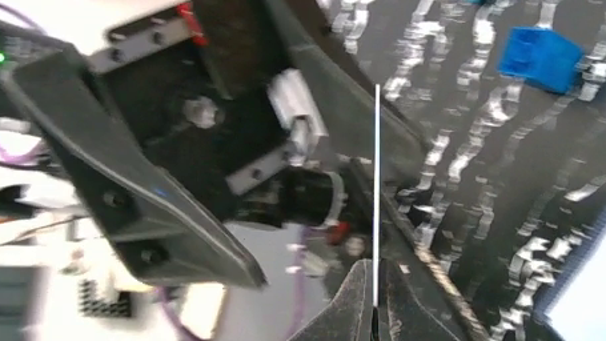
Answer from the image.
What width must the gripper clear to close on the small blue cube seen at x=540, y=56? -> 1.4 in.
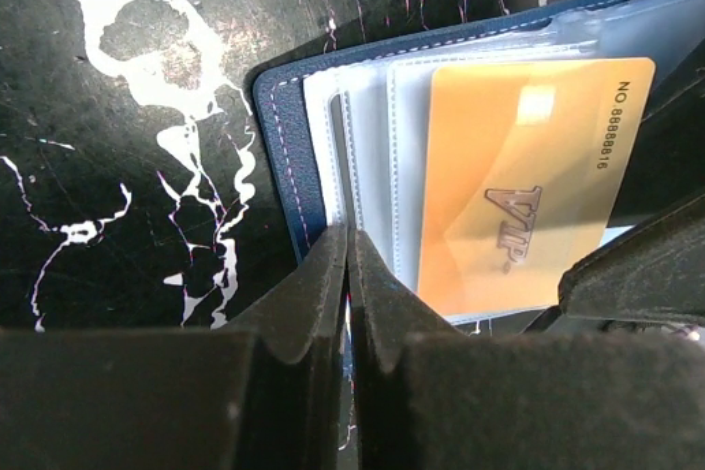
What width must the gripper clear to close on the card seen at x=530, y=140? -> 2.1 in.
